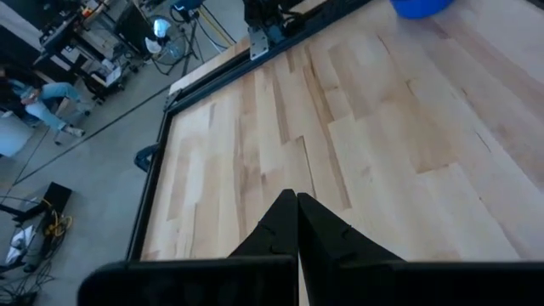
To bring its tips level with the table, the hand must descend 23.9 cm.
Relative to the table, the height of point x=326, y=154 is 0.0 cm.
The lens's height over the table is 33.0 cm.
